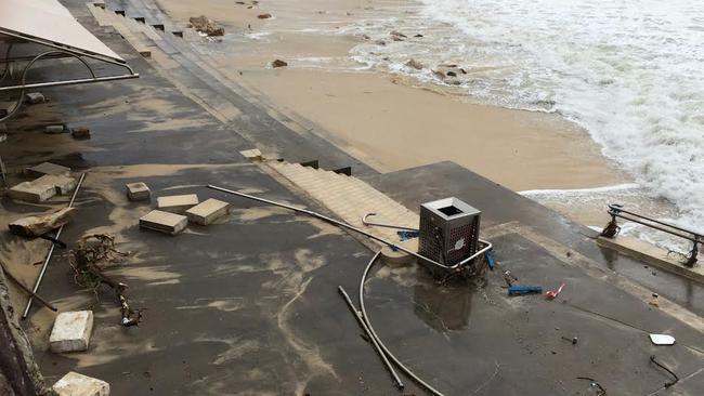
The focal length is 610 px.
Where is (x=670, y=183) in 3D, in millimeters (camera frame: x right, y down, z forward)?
(5649, -259, 10734)

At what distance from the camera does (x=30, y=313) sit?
185 inches

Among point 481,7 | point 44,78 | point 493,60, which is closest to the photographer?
point 44,78

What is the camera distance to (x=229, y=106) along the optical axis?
34.5 feet

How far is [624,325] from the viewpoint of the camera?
5000mm

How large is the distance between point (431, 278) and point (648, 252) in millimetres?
2489

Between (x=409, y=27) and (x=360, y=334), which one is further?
(x=409, y=27)

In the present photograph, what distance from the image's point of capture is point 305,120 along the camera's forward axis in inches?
498

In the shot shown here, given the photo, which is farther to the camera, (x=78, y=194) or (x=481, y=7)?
(x=481, y=7)

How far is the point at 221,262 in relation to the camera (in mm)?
5535

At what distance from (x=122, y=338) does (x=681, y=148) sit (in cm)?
1178

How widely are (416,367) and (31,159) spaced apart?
5680 millimetres

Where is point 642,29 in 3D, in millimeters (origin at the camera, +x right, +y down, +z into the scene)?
(10833, -6274, 22578)

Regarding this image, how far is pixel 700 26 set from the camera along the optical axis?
22.7 meters

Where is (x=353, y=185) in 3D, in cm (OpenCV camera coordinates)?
(2, -16, 781)

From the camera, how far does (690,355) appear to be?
15.3ft

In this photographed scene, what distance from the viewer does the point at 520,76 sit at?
56.5 ft

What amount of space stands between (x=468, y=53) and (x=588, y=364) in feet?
53.3

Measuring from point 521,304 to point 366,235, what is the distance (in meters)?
1.67

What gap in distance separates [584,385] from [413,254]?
1.85 metres

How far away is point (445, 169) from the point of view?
8.42 metres

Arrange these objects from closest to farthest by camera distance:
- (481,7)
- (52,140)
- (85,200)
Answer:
(85,200) < (52,140) < (481,7)

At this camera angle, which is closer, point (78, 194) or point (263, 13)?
point (78, 194)
